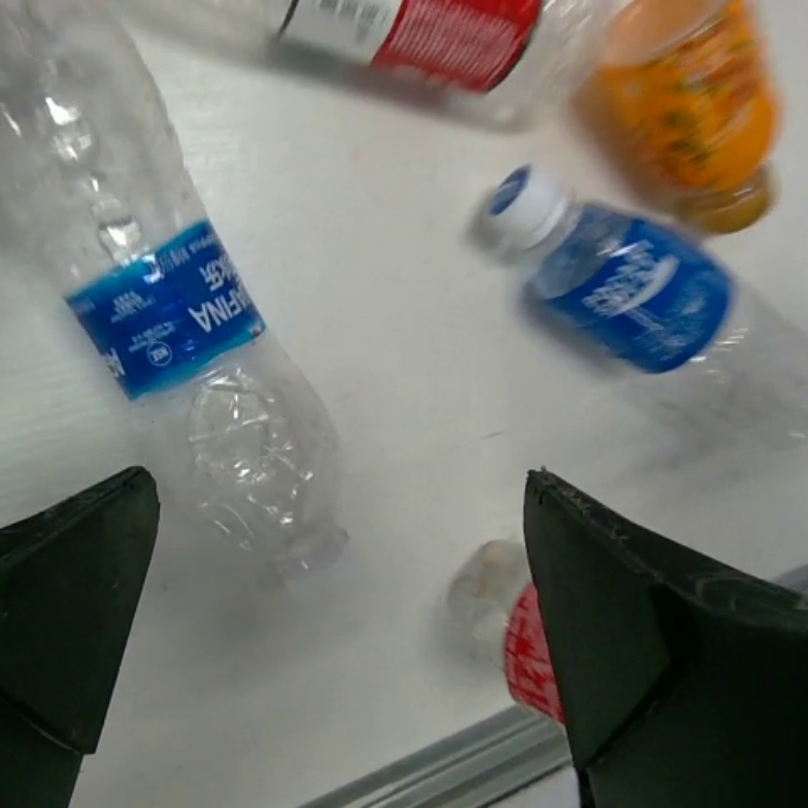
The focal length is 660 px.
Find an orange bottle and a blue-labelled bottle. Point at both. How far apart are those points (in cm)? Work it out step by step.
Orange bottle: pixel (682, 71), depth: about 27.1 cm
Blue-labelled bottle: pixel (728, 362), depth: about 32.7 cm
Offset in the image plane: about 12.7 cm
Depth offset = 32.7 - 27.1 = 5.6 cm
Straight-line distance = sqrt(offset in the image plane^2 + depth offset^2) = sqrt(12.7^2 + 5.6^2) = 13.9 cm
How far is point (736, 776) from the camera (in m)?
0.068
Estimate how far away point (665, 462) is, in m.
0.387
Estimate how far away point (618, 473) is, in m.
0.374
